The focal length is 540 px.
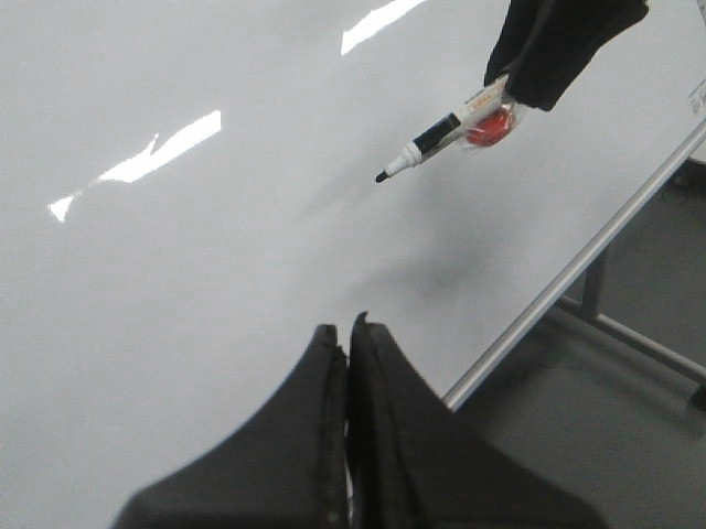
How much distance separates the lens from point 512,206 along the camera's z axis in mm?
498

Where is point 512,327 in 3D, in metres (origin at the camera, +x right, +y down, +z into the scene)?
(0.145, 0.080, 0.496)

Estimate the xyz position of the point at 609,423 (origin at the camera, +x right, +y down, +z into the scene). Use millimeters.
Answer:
(553, 398, 1182)

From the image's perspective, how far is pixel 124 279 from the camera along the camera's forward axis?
1.115ft

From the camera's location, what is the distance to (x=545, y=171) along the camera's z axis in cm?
51.8

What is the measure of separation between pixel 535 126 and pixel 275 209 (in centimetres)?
27.1

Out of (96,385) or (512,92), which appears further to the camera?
(96,385)

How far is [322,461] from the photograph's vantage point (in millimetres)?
63

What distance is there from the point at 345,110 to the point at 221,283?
0.532ft

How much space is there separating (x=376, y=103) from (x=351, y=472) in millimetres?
366

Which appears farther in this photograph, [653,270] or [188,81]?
[653,270]

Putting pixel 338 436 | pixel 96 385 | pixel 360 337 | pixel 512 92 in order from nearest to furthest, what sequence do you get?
pixel 338 436
pixel 360 337
pixel 512 92
pixel 96 385

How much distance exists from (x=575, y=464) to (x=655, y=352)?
314 millimetres

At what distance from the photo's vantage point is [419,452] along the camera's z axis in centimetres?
6.6

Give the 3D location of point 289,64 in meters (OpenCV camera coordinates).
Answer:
(-0.047, -0.128, 0.396)

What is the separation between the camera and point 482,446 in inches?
2.73

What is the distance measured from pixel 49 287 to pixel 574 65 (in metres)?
0.318

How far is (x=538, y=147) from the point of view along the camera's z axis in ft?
1.683

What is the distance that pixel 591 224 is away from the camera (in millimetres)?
551

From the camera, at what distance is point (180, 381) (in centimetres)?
35.6

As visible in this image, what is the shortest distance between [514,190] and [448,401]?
0.654 ft

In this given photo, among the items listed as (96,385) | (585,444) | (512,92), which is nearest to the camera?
(512,92)

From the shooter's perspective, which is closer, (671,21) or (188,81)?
(188,81)
